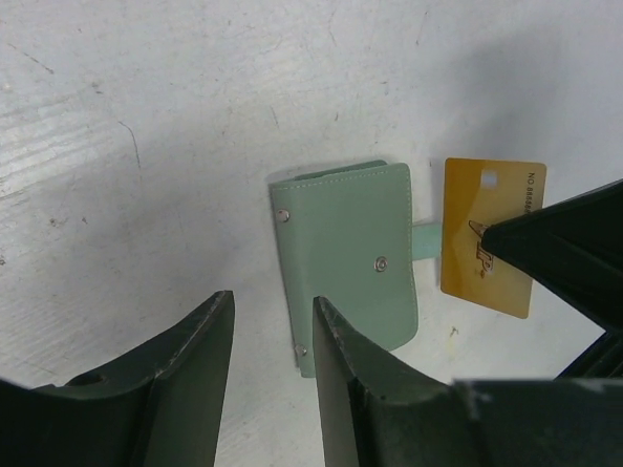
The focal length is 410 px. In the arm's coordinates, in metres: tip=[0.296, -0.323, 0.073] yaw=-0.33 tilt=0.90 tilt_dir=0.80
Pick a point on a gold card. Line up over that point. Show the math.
Gold card: pixel (487, 193)
Spot straight below the gripper: (221, 280)
Error right in the picture ≈ 0.133 m
Error up in the picture ≈ 0.044 m
Picture right, in the arm's axes = (cos(yaw), sin(yaw)) = (cos(-0.33), sin(-0.33)) = (0.946, -0.324)
Picture up, in the arm's axes = (-sin(yaw), cos(yaw)) = (0.324, 0.946)
Move = error right * picture right + error up * picture up = 0.133 * (0.946, -0.324) + 0.044 * (0.324, 0.946) = (0.140, -0.001) m
New position = tip + move = (0.296, -0.323) + (0.140, -0.001) = (0.436, -0.324) m
Distance to move = sqrt(0.140^2 + (-0.001)^2) = 0.140 m
Already lined up (within 0.02 m)? 0.140 >= 0.02, so no
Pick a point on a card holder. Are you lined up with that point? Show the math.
Card holder: pixel (344, 223)
Spot straight below the gripper: (221, 280)
Error right in the picture ≈ 0.060 m
Error up in the picture ≈ 0.028 m
Picture right, in the arm's axes = (cos(yaw), sin(yaw)) = (cos(-0.33), sin(-0.33)) = (0.946, -0.324)
Picture up, in the arm's axes = (-sin(yaw), cos(yaw)) = (0.324, 0.946)
Move = error right * picture right + error up * picture up = 0.060 * (0.946, -0.324) + 0.028 * (0.324, 0.946) = (0.066, 0.007) m
New position = tip + move = (0.296, -0.323) + (0.066, 0.007) = (0.362, -0.316) m
Distance to move = sqrt(0.066^2 + 0.007^2) = 0.066 m
Lined up (within 0.02 m)? 0.066 >= 0.02, so no
